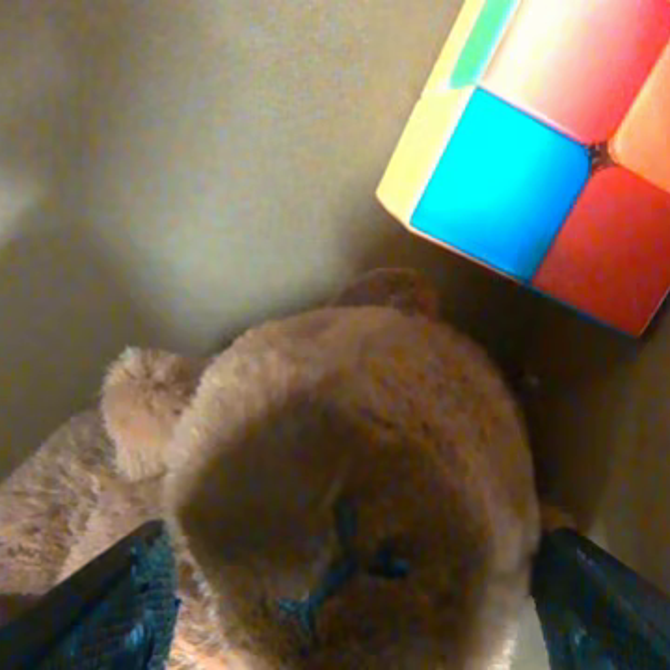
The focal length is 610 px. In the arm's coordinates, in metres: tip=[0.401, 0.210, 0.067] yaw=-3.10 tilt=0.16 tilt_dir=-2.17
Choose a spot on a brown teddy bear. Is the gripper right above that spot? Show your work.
Brown teddy bear: at (332, 466)
Going straight down, the gripper lands at: (361, 554)
Offset right in the picture ≈ -0.004 m
Offset up in the picture ≈ 0.020 m
Picture right, in the arm's axes = (cos(yaw), sin(yaw)) = (cos(-3.10), sin(-3.10)) = (-0.999, -0.042)
Picture up, in the arm's axes = (-sin(yaw), cos(yaw)) = (0.042, -0.999)
Move = offset right × picture right + offset up × picture up = -0.004 × (-0.999, -0.042) + 0.020 × (0.042, -0.999) = (0.005, -0.020) m
New position = tip + move = (0.401, 0.210) + (0.005, -0.020) = (0.406, 0.190) m
Distance to move = √(0.005² + (-0.020)²) = 0.021 m
Lined up (within 0.02 m)? 0.021 ≥ 0.02, so no
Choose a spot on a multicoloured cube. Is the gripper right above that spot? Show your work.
Multicoloured cube: at (592, 159)
Going straight down, the gripper lands at: (361, 554)
Offset right in the picture ≈ 0.041 m
Offset up in the picture ≈ 0.059 m
Picture right, in the arm's axes = (cos(yaw), sin(yaw)) = (cos(-3.10), sin(-3.10)) = (-0.999, -0.042)
Picture up, in the arm's axes = (-sin(yaw), cos(yaw)) = (0.042, -0.999)
Move = offset right × picture right + offset up × picture up = 0.041 × (-0.999, -0.042) + 0.059 × (0.042, -0.999) = (-0.038, -0.061) m
New position = tip + move = (0.401, 0.210) + (-0.038, -0.061) = (0.363, 0.149) m
Distance to move = √((-0.038)² + (-0.061)²) = 0.072 m
Lined up (within 0.02 m)? 0.072 ≥ 0.02, so no
